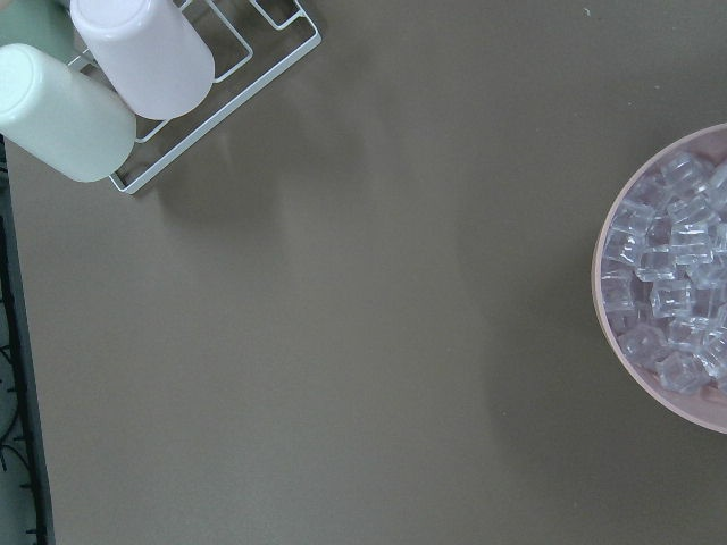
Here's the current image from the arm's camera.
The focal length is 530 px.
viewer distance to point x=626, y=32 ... 432 mm
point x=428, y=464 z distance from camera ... 446 mm
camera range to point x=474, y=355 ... 443 mm
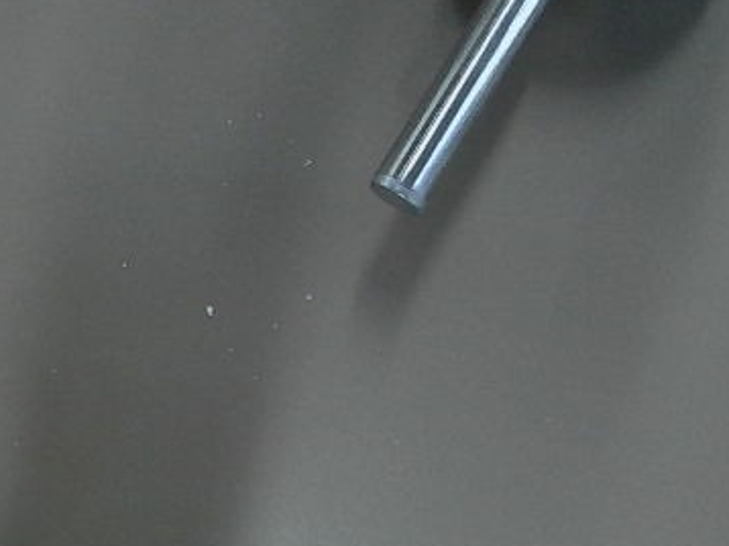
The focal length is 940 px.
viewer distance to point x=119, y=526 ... 344 mm
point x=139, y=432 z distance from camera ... 345 mm
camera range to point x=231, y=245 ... 348 mm
